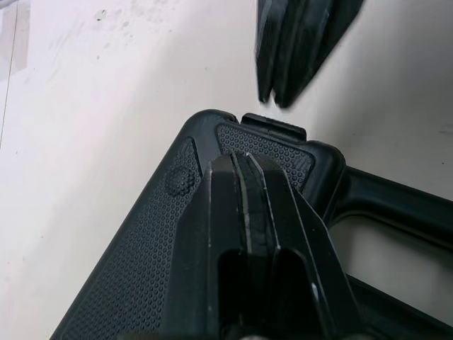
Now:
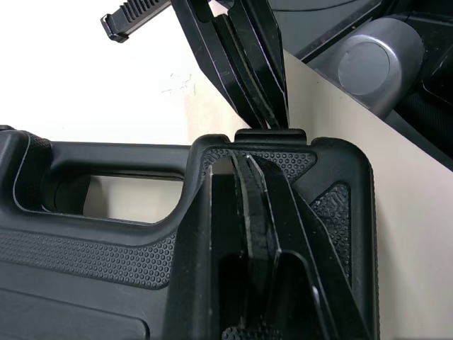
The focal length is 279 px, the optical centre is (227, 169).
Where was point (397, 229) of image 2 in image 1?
out of view
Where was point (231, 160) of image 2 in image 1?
on the gripper
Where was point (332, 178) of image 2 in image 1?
moved
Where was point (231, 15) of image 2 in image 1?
out of view
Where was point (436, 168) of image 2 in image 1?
out of view
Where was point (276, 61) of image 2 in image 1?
moved
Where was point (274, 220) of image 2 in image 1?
on the gripper
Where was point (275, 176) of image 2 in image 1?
on the gripper
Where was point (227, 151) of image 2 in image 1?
on the gripper
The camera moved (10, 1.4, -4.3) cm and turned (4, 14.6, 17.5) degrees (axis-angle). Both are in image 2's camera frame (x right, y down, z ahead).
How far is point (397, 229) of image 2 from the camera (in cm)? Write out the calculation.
In image 1: out of view, so can't triangulate
Depth: about 12.5 cm
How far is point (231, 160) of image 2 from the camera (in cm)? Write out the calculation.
In image 1: it moves with the camera, so can't triangulate
Depth: about 8.8 cm
